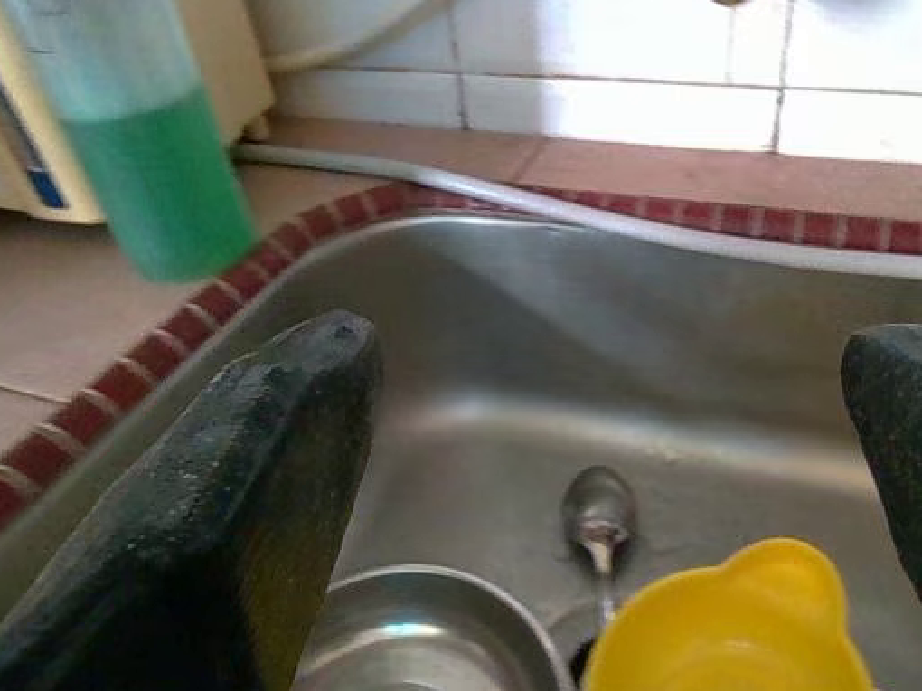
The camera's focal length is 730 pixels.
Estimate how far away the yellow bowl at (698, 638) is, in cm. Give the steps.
True span ~ 9.7 cm
Endpoints: (601, 638), (848, 638)
Span in pixels = 848 - 601 = 247 px
Distance from the camera = focal length * true span / span in pixels = 730 * 9.7 / 247 = 28.7 cm
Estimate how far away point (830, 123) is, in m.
0.39
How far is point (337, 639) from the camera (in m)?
0.35
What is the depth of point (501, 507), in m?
0.40
